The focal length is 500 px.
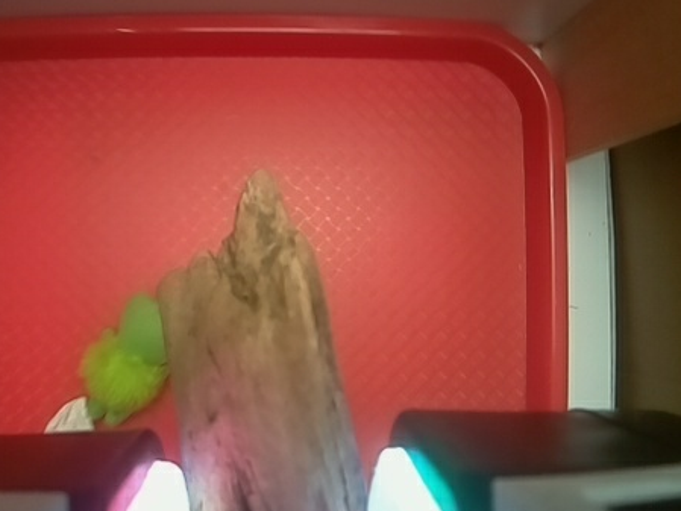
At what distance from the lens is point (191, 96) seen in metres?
0.282

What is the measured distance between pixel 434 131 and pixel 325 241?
94 millimetres

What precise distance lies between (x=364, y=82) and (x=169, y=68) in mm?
115

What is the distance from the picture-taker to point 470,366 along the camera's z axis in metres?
0.307

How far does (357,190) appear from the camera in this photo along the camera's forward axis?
299 mm

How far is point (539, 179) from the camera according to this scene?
1.027 ft

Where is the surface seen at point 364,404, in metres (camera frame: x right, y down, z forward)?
(0.015, 0.086, 0.292)

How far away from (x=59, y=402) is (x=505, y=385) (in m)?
0.261

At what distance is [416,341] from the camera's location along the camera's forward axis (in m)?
0.301

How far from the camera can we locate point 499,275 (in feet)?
1.028

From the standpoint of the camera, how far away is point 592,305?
0.328 metres

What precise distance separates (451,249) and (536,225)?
0.053 metres

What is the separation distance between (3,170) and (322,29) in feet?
0.652

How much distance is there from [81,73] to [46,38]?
0.026m

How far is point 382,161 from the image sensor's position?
0.303 metres

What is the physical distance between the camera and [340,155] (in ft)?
0.977

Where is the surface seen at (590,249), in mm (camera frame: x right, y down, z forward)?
(154, -4, 328)

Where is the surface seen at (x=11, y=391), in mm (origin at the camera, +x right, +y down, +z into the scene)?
(-184, 77, 252)
